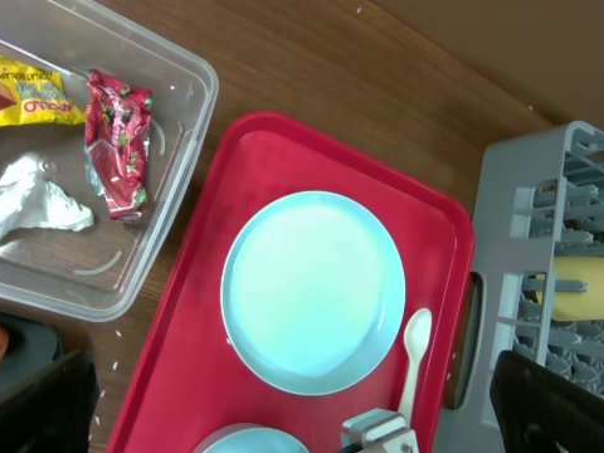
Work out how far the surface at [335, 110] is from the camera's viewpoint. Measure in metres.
Around 0.430 meters.
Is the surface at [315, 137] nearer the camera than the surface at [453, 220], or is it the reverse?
Looks like the surface at [315, 137].
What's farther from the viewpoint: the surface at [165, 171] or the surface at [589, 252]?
The surface at [589, 252], I'd say.
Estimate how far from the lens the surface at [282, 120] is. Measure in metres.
0.387 meters or so.
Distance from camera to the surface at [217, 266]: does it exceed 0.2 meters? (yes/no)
yes
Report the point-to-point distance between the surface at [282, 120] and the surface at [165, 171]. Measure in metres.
Close to 0.118 meters.
